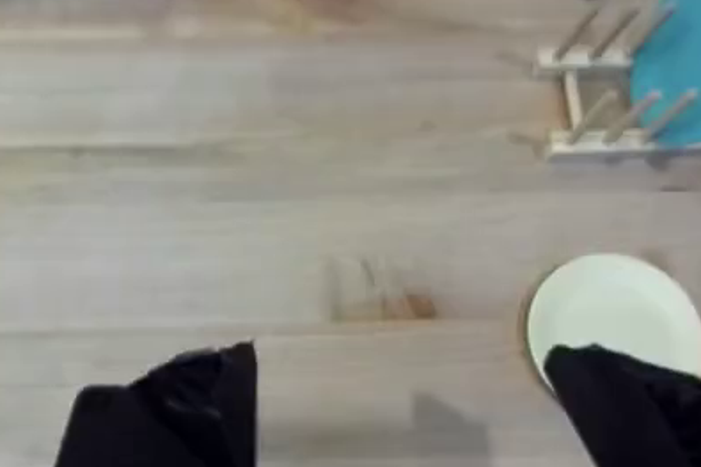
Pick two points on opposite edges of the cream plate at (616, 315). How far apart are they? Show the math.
Real size ≈ 11.4 cm
Opposite edges: (524, 327), (696, 309)
Apparent size = sqrt((696 - 524)^2 + (327 - 309)^2) = 173 px
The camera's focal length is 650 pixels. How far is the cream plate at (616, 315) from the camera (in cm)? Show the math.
Distance = focal length * real size / apparent size = 650 * 11.4 / 173 = 42.8 cm
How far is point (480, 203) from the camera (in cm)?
45.6
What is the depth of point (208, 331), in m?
0.435
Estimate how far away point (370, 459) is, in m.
0.414
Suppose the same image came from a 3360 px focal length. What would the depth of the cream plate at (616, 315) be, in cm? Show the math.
Distance = focal length * real size / apparent size = 3360 * 11.4 / 173 = 221.4 cm
